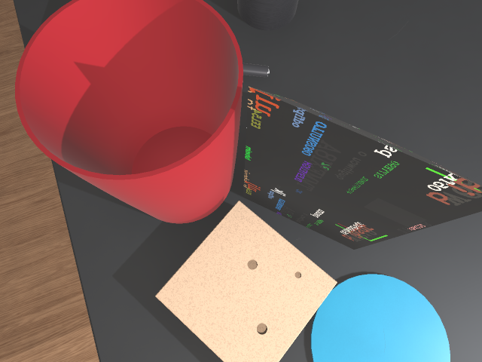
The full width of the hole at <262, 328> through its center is 0.7 cm.
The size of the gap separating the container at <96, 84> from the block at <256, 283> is 1.2 cm.
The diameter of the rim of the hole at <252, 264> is 0.7 cm.
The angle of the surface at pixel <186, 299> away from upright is 90°.
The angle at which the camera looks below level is 73°.
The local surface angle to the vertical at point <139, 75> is 3°.
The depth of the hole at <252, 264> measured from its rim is 1.1 cm.
